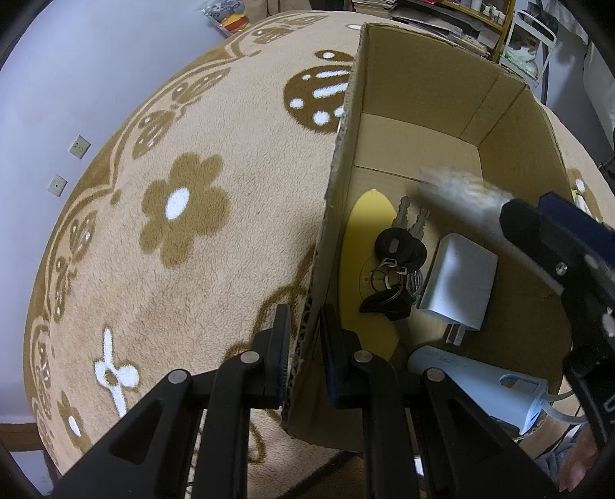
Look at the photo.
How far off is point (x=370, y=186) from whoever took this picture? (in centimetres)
The z-distance from the camera to point (x=370, y=186) is 19.1 centimetres.
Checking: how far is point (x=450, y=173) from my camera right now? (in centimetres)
Point (x=450, y=173) has a depth from the camera of 18.5 centimetres.
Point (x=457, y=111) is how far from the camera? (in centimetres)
In this image, the depth of point (x=457, y=111) is roughly 15.7 centimetres.
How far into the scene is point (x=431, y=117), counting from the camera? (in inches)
The depth of point (x=431, y=117) is 7.1 inches.
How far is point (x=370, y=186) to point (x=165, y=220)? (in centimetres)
The distance from point (x=370, y=186) to point (x=165, y=220) is 19.8 centimetres.
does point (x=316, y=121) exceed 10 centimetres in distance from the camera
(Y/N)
Y.
